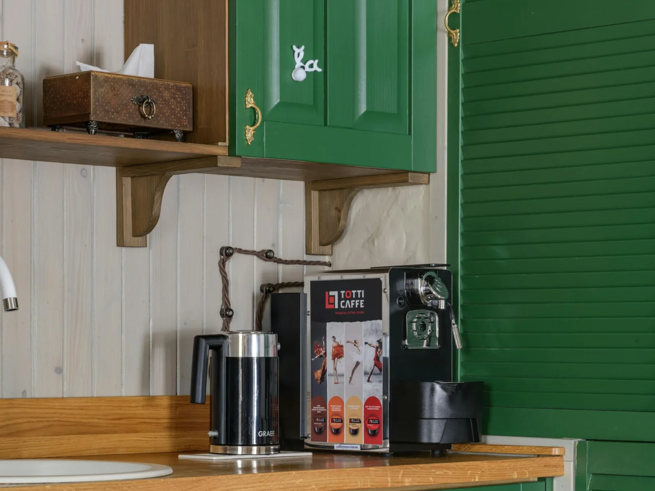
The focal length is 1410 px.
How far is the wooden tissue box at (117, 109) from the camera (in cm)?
251.2
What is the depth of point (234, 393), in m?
2.660
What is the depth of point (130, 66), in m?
2.633
